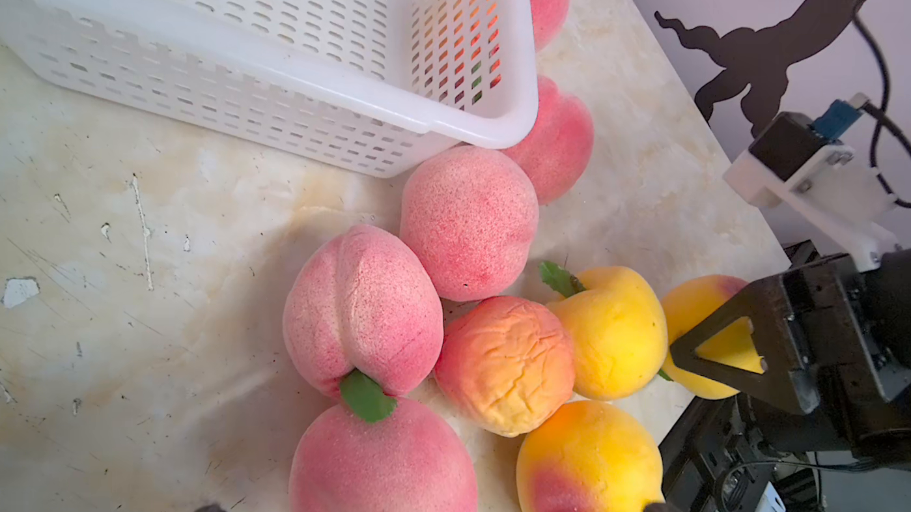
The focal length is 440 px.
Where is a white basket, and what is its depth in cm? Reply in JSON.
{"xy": [331, 34], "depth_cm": 30.2}
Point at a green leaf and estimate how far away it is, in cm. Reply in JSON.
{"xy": [370, 404], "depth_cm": 16.5}
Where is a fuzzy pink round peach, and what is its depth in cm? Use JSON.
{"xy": [470, 197], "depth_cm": 21.9}
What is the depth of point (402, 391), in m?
0.196
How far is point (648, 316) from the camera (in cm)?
25.8
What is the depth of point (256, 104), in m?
0.200
